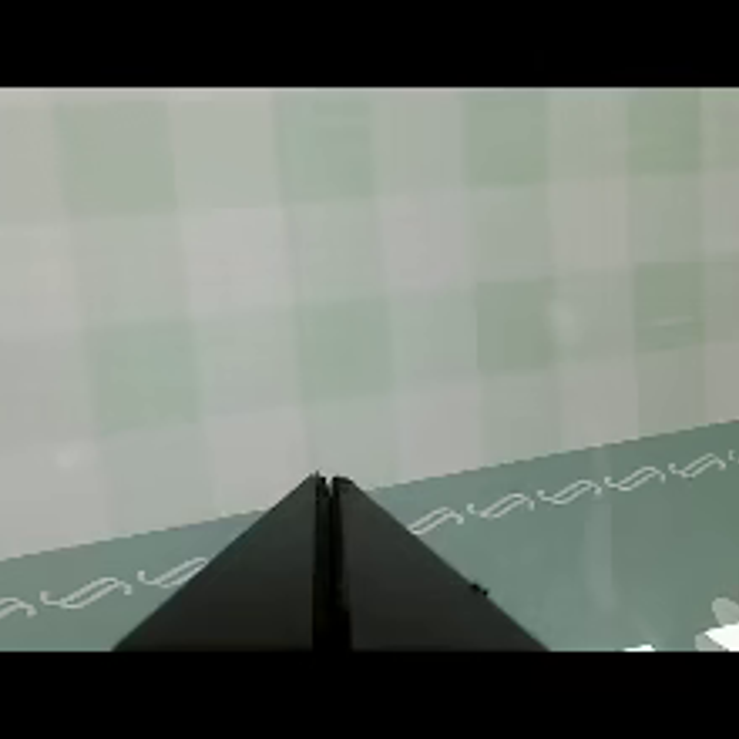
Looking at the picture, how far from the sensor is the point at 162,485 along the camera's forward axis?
29.7cm

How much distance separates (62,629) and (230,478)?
82mm

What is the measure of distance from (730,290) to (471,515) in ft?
0.517

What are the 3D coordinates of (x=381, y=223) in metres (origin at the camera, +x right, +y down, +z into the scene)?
(0.005, -0.057, 0.313)

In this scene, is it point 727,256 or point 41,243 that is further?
point 727,256

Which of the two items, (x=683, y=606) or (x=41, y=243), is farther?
(x=683, y=606)

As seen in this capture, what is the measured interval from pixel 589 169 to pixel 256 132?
0.460 feet

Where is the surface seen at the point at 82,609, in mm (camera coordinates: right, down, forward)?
(-106, 88, 292)

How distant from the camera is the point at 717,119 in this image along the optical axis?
1.174 feet

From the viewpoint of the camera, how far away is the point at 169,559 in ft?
0.986

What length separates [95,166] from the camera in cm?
27.8

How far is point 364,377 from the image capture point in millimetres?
318

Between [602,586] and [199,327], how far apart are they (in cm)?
21.4

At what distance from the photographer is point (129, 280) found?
11.24 inches

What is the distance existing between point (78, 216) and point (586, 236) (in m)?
0.203

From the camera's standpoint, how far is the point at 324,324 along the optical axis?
311mm

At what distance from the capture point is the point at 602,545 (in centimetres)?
36.4

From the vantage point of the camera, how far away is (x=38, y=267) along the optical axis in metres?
0.275

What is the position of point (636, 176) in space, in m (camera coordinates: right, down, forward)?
(0.113, -0.082, 0.348)

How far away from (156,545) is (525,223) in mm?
194

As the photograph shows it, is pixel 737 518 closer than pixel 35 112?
No
